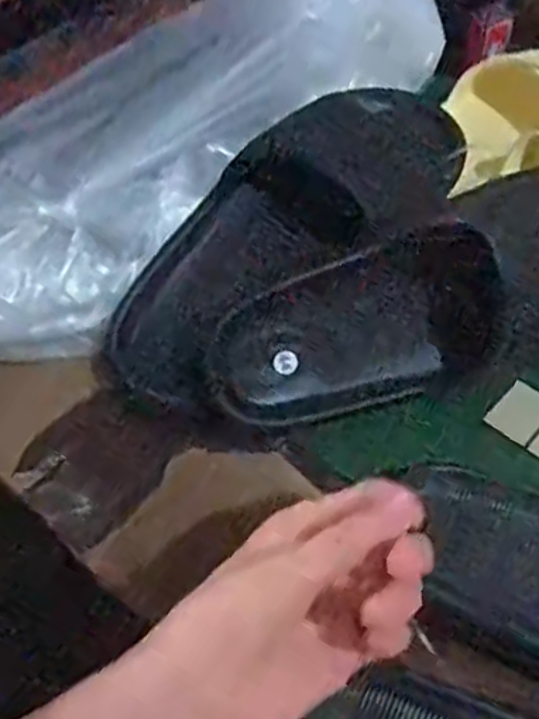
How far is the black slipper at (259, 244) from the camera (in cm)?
51.2
